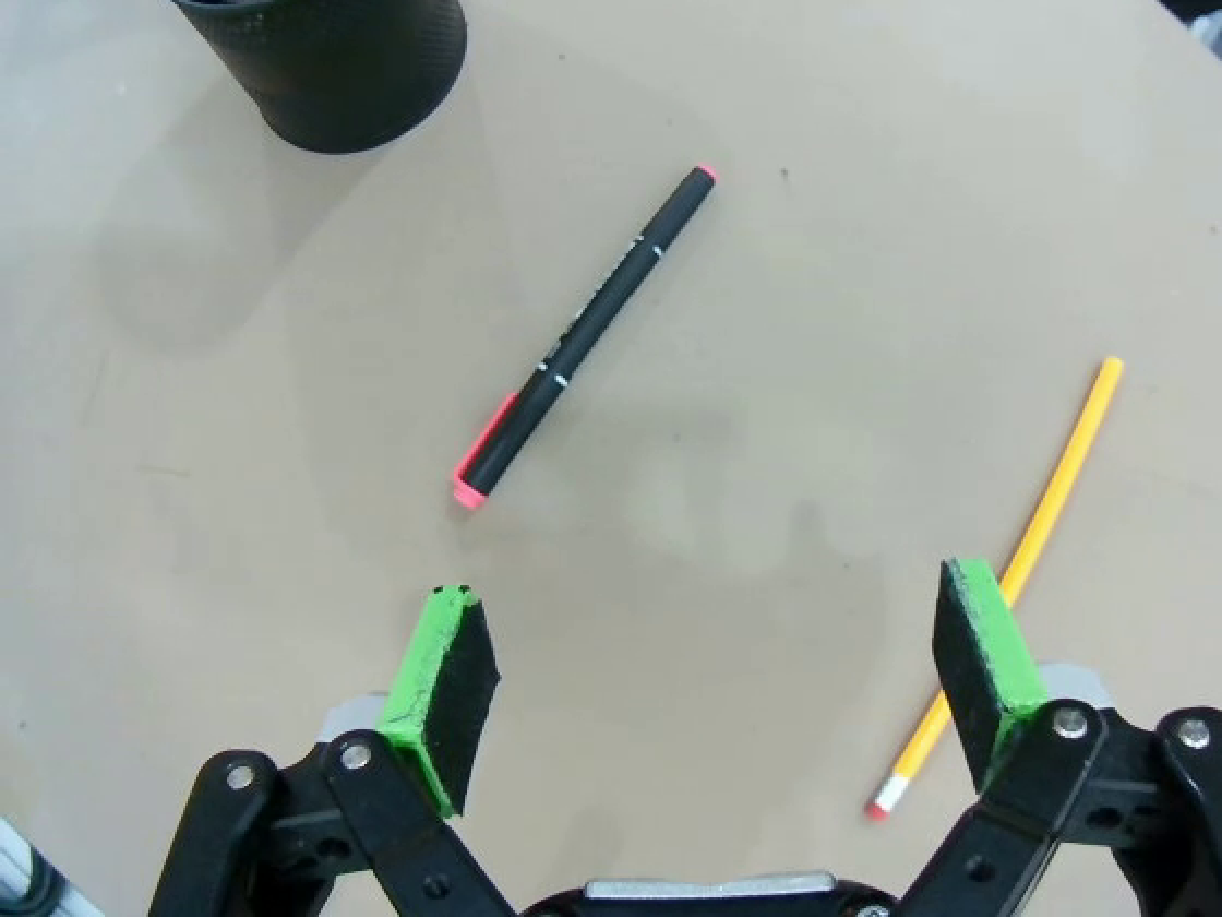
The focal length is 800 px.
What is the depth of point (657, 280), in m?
0.25
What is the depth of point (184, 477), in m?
0.23
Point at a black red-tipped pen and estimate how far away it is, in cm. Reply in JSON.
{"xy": [583, 332], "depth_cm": 24.1}
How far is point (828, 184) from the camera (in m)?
0.26
